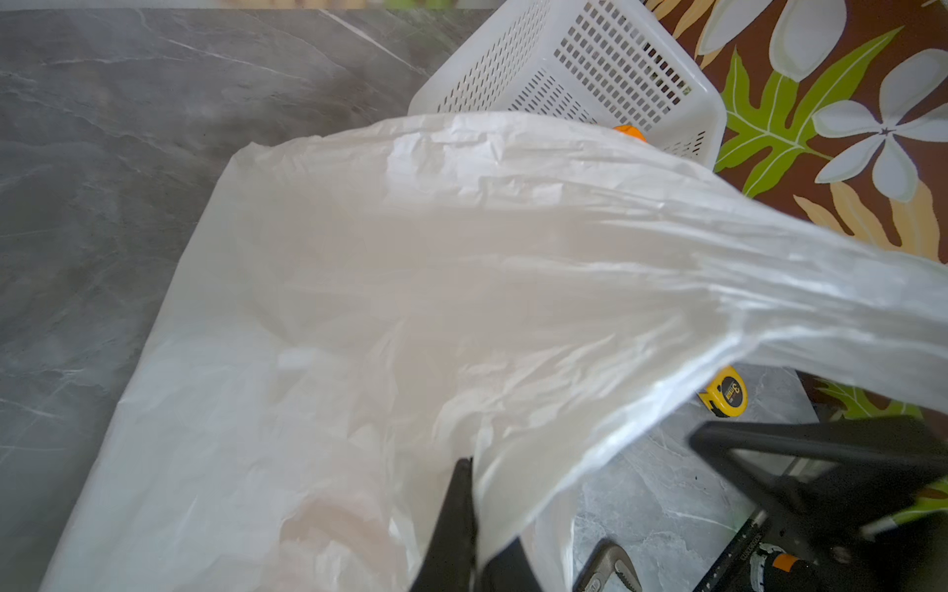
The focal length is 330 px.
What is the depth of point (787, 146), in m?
0.484
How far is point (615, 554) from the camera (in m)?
0.328
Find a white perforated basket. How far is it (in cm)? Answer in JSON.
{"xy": [580, 60], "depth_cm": 44.4}
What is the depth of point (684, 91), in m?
0.415
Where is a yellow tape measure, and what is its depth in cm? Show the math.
Position in the image: (722, 397)
Opposite edges: (712, 411), (743, 380)
Size in the image = sqrt((743 - 712)^2 + (411 - 380)^2) = 44 px
Physical size ≈ 5.8 cm
Distance = focal length * physical size / size in the image = 330 * 5.8 / 44 = 43.5 cm
